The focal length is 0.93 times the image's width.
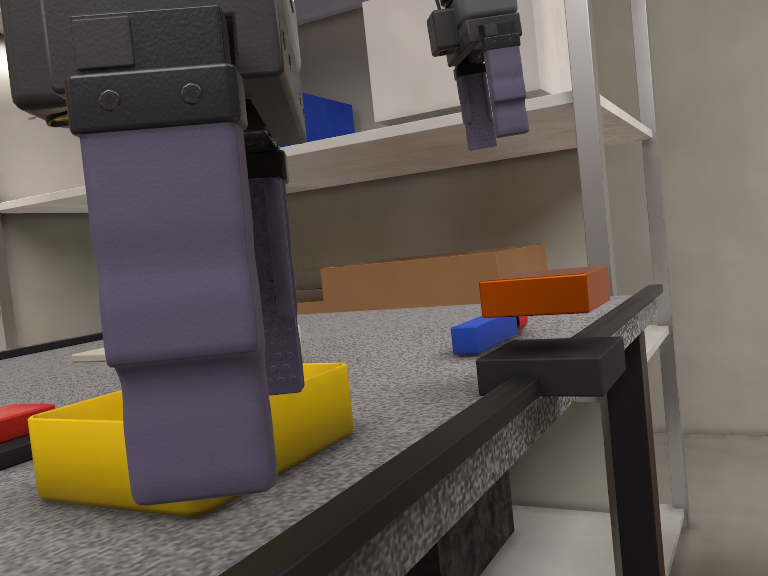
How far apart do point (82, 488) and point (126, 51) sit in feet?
1.066

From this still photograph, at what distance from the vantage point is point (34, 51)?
0.578 feet

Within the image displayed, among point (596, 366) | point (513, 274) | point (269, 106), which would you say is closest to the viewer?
point (269, 106)

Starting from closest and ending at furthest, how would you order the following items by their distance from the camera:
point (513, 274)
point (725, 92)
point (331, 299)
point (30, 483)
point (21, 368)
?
point (30, 483) < point (513, 274) < point (21, 368) < point (331, 299) < point (725, 92)

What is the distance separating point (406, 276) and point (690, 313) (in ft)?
6.363

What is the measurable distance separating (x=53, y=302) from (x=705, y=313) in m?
2.646

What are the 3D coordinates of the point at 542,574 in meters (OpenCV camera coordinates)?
(0.423, 0.765, 1.909)

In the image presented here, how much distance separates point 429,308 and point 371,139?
46.2cm

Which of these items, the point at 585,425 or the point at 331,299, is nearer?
the point at 331,299

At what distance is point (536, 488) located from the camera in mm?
2374

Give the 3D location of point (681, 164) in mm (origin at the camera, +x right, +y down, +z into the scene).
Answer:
(1301, -540, 3125)

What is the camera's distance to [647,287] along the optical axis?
1182 mm

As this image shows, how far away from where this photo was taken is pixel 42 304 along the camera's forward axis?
2.455m

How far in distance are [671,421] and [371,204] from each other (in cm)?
122.7

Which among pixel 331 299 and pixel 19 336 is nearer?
pixel 331 299

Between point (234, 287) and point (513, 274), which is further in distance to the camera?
point (513, 274)

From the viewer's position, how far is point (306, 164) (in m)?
1.921

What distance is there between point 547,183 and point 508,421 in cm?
187.9

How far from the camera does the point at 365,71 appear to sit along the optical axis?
251.7cm

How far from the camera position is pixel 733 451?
9.575 feet

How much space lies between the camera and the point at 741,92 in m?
2.991

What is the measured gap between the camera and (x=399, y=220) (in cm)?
251.2

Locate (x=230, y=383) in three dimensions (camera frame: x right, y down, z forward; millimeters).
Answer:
(-30, 19, 141)
